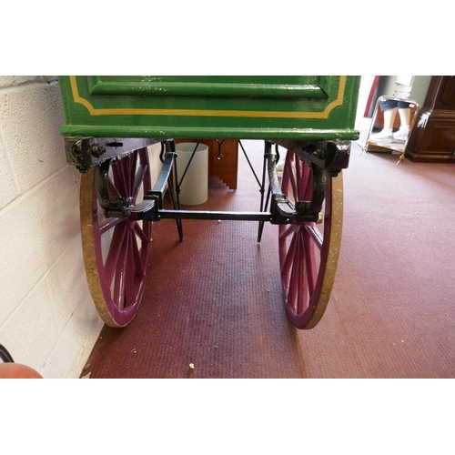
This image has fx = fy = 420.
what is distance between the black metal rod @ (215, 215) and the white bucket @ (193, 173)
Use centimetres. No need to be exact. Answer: Roughly 95 cm.
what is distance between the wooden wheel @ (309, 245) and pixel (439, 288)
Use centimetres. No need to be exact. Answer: Roughly 74 cm.
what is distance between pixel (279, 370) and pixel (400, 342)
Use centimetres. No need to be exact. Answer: Roughly 47 cm.
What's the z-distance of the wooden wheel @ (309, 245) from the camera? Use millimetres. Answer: About 1446 mm from the camera.
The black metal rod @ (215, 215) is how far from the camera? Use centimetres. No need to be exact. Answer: Its depth is about 147 cm.
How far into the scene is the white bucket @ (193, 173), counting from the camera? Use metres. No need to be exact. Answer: I'd say 2.37 m.
